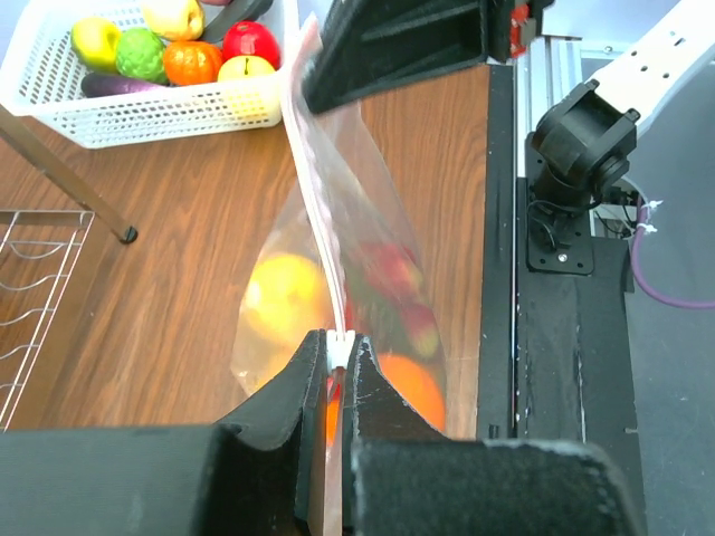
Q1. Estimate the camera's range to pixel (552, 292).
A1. 470 millimeters

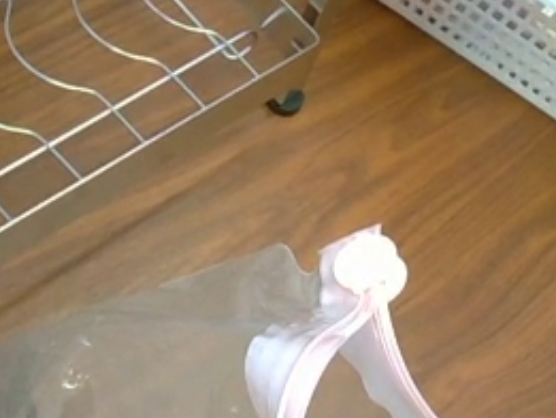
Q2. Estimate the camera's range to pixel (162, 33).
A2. 512 millimeters

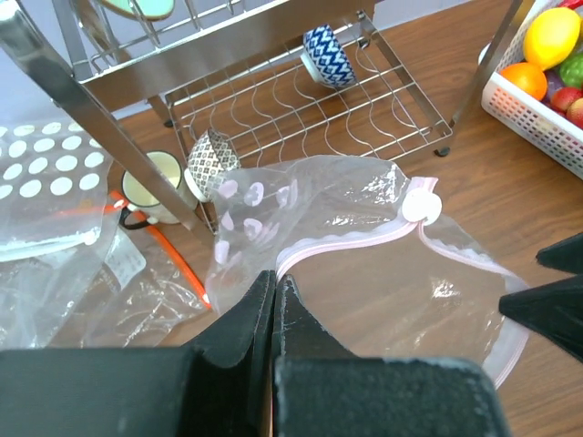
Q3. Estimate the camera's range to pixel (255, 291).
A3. 120 millimeters

